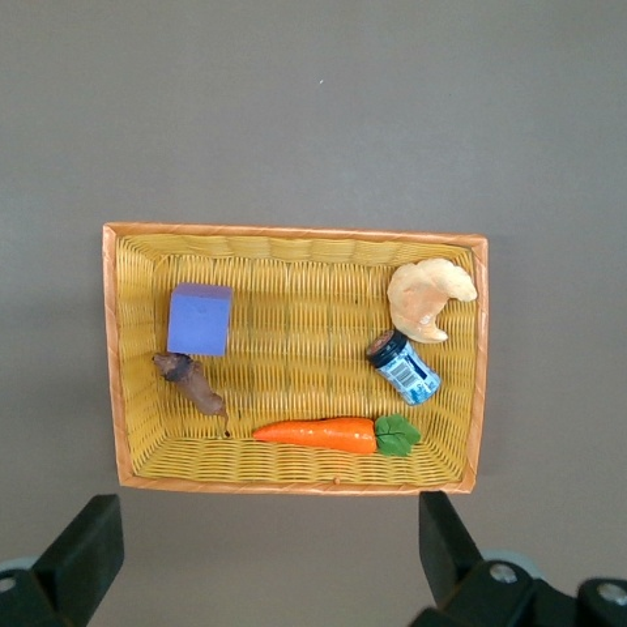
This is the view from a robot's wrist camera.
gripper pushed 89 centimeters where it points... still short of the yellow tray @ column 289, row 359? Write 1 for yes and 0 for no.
0
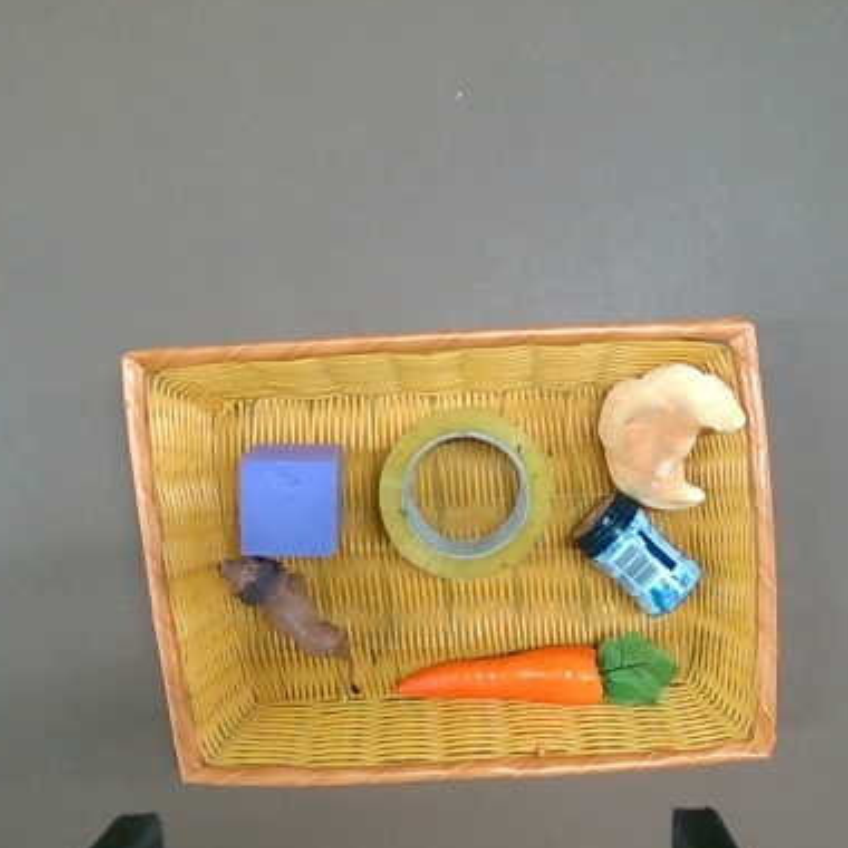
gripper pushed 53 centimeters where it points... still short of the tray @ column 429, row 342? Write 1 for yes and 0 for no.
0
